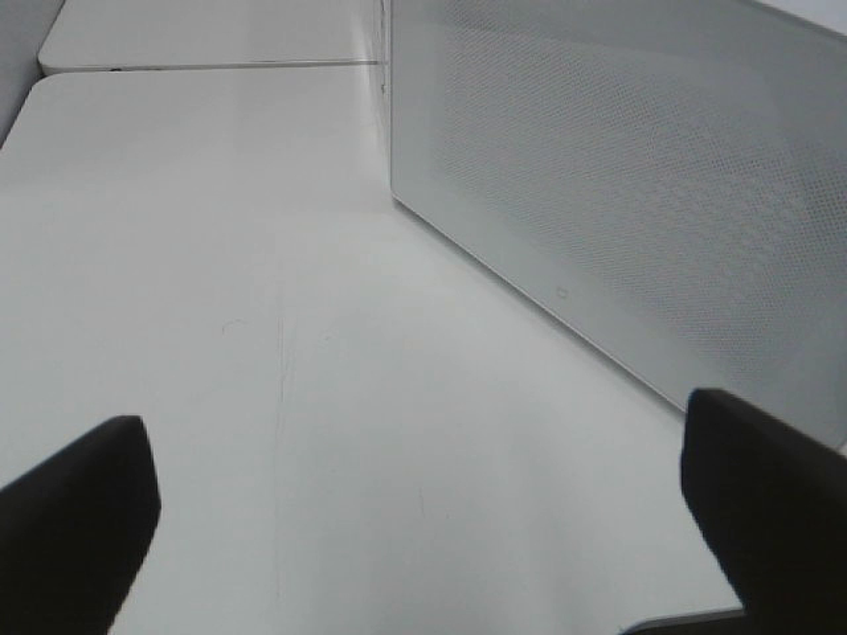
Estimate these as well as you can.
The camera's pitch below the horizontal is 51°.
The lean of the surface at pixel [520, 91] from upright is 1°.
